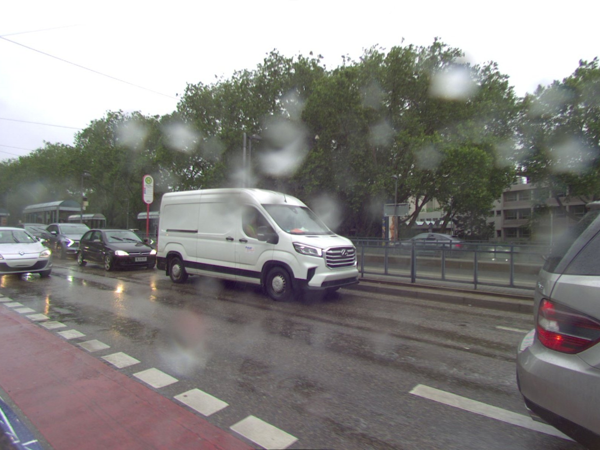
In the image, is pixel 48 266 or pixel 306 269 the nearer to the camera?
pixel 306 269

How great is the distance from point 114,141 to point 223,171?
102 ft

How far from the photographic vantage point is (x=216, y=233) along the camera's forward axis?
8.81 m

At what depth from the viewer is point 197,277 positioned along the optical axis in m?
8.98

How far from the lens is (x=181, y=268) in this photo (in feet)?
31.7

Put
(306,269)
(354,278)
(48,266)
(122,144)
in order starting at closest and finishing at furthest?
(306,269), (354,278), (48,266), (122,144)

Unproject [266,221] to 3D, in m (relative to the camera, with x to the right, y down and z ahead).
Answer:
(-0.80, -0.08, 8.79)

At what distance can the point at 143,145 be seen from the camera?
57172 mm

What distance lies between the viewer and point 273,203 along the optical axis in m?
8.44

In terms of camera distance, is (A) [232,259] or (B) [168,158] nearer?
(A) [232,259]

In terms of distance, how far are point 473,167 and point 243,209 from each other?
88.6 ft

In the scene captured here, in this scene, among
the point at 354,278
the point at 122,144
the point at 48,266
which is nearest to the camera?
the point at 354,278

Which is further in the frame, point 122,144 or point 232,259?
point 122,144

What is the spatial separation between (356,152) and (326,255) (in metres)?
28.2

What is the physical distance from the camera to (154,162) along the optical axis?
51.9 meters

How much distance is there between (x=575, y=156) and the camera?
40926mm

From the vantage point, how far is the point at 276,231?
768cm

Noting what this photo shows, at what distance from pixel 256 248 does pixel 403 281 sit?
3690mm

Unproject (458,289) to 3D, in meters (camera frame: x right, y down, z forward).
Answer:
(3.48, 1.38, 8.27)

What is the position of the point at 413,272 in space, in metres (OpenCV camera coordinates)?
(3.26, 1.33, 10.85)

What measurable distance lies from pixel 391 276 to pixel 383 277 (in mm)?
355

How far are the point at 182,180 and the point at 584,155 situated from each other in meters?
50.0

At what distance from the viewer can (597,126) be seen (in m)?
38.8
